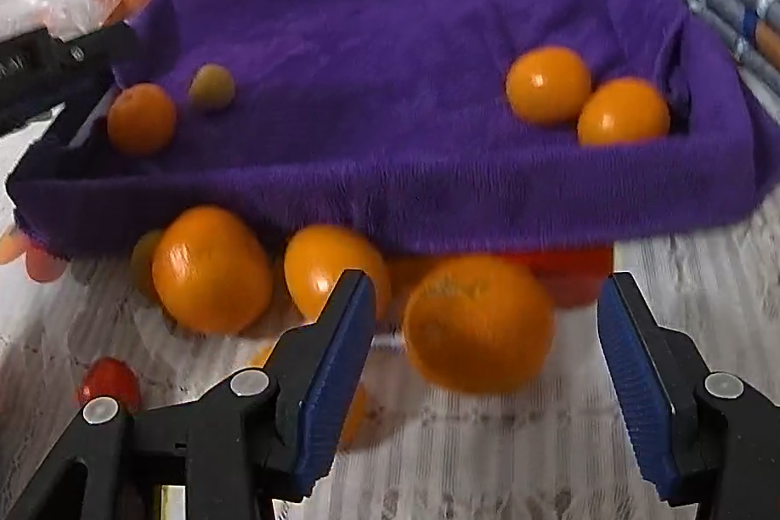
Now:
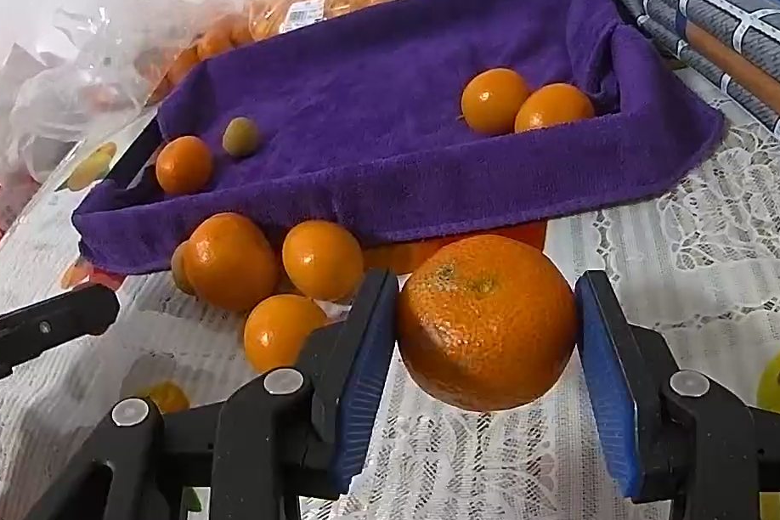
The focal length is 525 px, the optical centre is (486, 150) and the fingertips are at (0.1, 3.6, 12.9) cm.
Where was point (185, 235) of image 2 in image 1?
[151, 226]
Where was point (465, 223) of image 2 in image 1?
[516, 241]
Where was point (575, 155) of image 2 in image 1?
[664, 180]
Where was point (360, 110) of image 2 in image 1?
[360, 69]
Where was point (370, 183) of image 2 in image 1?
[405, 188]
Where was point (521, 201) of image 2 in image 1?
[588, 222]
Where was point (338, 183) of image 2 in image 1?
[362, 184]
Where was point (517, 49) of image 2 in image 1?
[551, 17]
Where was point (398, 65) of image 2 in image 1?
[401, 18]
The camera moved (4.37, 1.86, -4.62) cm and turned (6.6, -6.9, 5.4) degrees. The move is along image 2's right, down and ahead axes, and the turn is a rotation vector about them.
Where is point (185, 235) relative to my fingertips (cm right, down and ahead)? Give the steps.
Match in image 1: (151, 226)
Lens distortion: noticeable, but triangulation still works here
With the camera's turn undone = (151, 226) rotated by (-6.6, 6.9, -5.4) degrees = (238, 309)
Disparity in y = 309 - 235 = 74 px
Pixels from centre = 309 - 150 = 159 px
Depth = (focal length × move down - pixels from centre × move ahead) / disparity = (525 × 1.86 - 159 × (-4.62)) / 74 = (976.5 - (-734.58)) / 74 = 1711.08 / 74 = 23.1 cm
Right of the camera ≈ -15.2 cm
Down from the camera ≈ 4.3 cm
Offset = (right, down, depth) - fingertips = (-15.2, 4.3, 23.1) - (0.1, 3.6, 12.9) = (-15.3, 0.7, 10.2) cm
Between the fingers? no
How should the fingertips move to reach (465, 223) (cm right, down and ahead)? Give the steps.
Match in image 1: (516, 241)
Lens distortion: small
With the camera's turn undone = (516, 241) rotated by (-6.6, 6.9, -5.4) degrees = (594, 300)
Disparity in x = 594 - 465 = 129 px
Pixels from centre = 594 - 486 = 108 px
Depth = (focal length × move right - pixels from centre × move ahead) / disparity = (525 × 4.37 - 108 × (-4.62)) / 129 = (2294.25 - (-498.96)) / 129 = 2793.21 / 129 = 21.7 cm
Right of the camera = (x - centre x) × depth / focal length = (465 - 486) × 21.7 / 525 = -0.9 cm
Down from the camera = (y - centre y) × depth / focal length = (223 - 150) × 21.7 / 525 = 3.0 cm
Offset = (right, down, depth) - fingertips = (-0.9, 3.0, 21.7) - (0.1, 3.6, 12.9) = (-1.0, -0.6, 8.8) cm
Between the fingers? no
